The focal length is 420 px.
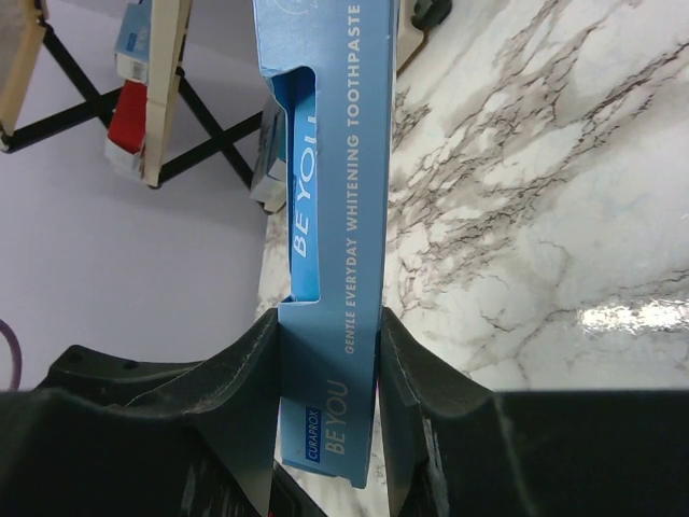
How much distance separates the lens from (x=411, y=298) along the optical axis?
0.345 meters

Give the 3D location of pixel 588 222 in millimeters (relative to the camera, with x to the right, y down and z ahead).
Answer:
(122, -19, 213)

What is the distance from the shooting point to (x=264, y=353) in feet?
0.349

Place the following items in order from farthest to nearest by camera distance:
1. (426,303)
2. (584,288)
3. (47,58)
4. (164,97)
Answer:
(47,58), (164,97), (426,303), (584,288)

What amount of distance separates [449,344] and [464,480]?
0.253 m

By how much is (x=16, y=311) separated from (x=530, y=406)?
870 millimetres

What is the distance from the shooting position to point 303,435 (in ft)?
0.453

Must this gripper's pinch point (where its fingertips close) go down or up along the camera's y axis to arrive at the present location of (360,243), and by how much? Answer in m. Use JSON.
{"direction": "up", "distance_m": 0.024}

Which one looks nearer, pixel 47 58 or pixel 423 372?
pixel 423 372

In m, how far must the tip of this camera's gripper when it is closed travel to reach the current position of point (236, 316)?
0.730

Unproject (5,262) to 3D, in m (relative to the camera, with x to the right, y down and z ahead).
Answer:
(-0.568, 0.002, 0.694)

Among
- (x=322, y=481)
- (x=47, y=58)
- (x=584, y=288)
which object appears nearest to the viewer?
(x=584, y=288)

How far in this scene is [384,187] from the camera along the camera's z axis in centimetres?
10.2

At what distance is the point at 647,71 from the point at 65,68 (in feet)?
2.679

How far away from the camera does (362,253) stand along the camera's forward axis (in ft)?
0.359

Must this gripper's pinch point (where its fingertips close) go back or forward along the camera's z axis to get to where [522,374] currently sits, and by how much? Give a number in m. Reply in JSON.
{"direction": "forward", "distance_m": 0.084}

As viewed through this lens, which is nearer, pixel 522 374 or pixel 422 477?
pixel 422 477

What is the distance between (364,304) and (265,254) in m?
0.741

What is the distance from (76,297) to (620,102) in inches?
32.10

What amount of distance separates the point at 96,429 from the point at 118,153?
58.4 cm

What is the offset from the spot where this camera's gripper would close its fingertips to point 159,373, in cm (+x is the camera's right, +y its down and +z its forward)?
(-9.6, 4.2, 8.0)

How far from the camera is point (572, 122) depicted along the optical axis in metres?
0.232

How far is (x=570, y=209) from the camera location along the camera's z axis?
224 millimetres

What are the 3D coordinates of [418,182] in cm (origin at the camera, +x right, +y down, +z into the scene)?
(6.1, -6.8, 36.6)

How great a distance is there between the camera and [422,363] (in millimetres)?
92

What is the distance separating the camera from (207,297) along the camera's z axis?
823 mm

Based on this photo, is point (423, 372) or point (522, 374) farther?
point (522, 374)
